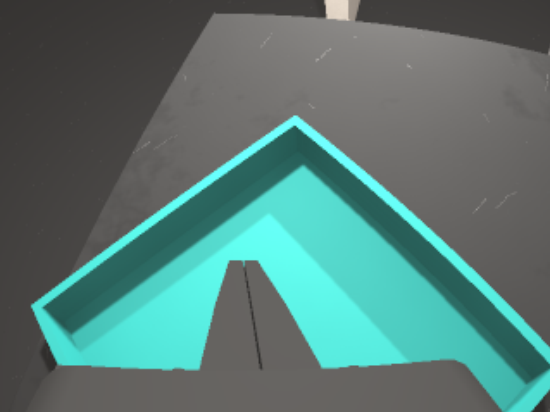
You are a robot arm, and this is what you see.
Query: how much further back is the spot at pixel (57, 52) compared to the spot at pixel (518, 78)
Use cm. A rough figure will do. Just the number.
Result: 172
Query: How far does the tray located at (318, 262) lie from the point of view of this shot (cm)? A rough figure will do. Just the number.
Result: 30
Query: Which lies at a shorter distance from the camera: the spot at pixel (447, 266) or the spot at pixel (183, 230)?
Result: spot at pixel (447, 266)
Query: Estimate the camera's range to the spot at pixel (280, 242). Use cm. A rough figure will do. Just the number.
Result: 31
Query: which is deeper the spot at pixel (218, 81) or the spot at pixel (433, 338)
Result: spot at pixel (218, 81)
